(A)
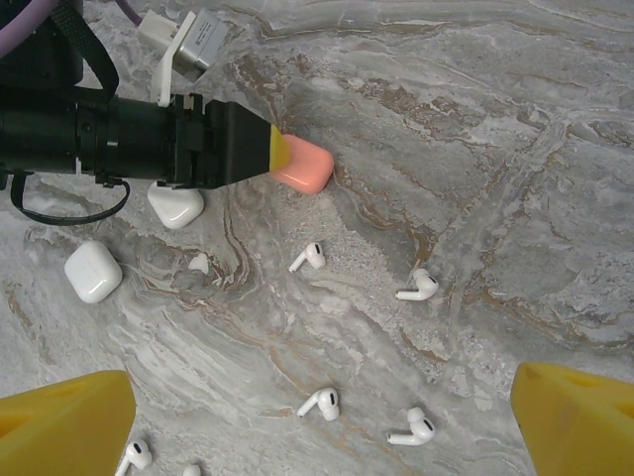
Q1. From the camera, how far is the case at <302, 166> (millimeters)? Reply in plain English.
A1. From where the picture was taken, the case at <302, 166> is about 342 millimeters away.

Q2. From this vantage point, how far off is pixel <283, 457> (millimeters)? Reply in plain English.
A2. By my estimate, pixel <283, 457> is 281 millimeters from the camera.

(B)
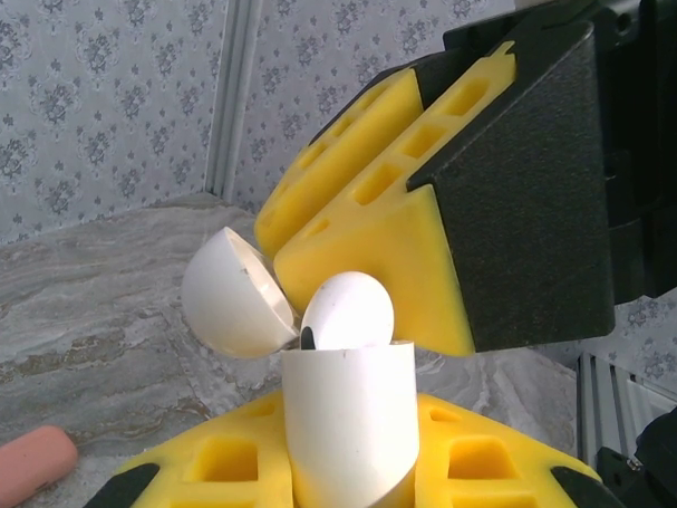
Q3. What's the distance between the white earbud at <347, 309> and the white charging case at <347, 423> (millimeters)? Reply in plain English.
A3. The distance separating the white earbud at <347, 309> and the white charging case at <347, 423> is roughly 17 millimeters.

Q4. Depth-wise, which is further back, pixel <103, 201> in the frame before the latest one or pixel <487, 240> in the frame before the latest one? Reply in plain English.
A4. Between pixel <103, 201> in the frame before the latest one and pixel <487, 240> in the frame before the latest one, the object deeper in the scene is pixel <103, 201> in the frame before the latest one.

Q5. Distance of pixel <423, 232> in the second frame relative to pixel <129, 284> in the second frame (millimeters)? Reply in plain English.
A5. The distance separating pixel <129, 284> in the second frame and pixel <423, 232> in the second frame is roughly 545 millimeters.

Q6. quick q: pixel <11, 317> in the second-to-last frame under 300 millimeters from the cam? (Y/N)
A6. N.

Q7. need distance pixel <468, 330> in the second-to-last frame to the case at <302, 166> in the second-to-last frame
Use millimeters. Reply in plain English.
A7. Between pixel <468, 330> in the second-to-last frame and the case at <302, 166> in the second-to-last frame, the distance is 190 millimeters.

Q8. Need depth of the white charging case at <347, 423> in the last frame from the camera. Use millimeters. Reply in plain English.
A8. From the lens, the white charging case at <347, 423> in the last frame is about 61 millimeters away.

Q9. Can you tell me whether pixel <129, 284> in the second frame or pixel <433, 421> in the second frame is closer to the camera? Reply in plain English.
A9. Of pixel <129, 284> in the second frame and pixel <433, 421> in the second frame, the one in front from the camera's view is pixel <433, 421> in the second frame.

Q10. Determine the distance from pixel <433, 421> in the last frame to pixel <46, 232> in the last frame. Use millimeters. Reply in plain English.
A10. The actual distance between pixel <433, 421> in the last frame and pixel <46, 232> in the last frame is close to 691 millimeters.

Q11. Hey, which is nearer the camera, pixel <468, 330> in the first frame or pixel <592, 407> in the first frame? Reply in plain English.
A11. Between pixel <468, 330> in the first frame and pixel <592, 407> in the first frame, the one more in the foreground is pixel <592, 407> in the first frame.

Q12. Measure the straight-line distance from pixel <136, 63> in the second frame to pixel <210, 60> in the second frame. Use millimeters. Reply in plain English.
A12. The distance separating pixel <136, 63> in the second frame and pixel <210, 60> in the second frame is roughly 160 millimeters.

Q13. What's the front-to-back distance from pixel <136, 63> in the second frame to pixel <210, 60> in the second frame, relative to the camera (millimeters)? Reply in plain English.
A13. From the camera, pixel <210, 60> in the second frame is more distant than pixel <136, 63> in the second frame by 131 millimeters.

